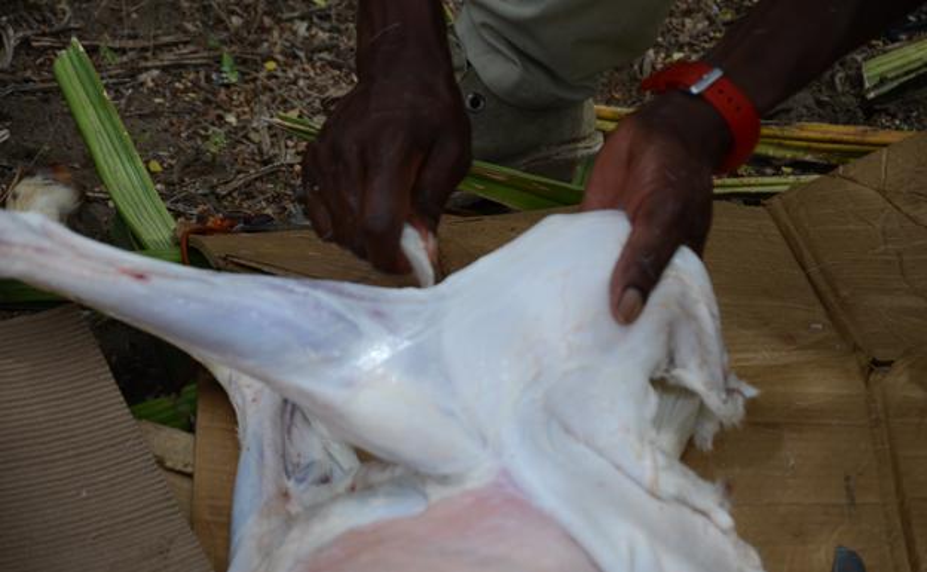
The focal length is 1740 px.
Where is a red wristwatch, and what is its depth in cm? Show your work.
Pixel: (718, 100)
Opposite edges: (670, 66), (755, 143)
Size in pixels = sqrt((755 - 670)^2 + (143 - 66)^2) = 115 px
Real size ≈ 6.3 cm
Distance from the camera = focal length * real size / size in pixels = 1740 * 6.3 / 115 = 95.3 cm
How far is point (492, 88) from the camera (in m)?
1.258
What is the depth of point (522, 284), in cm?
89.1
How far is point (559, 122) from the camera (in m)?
1.283
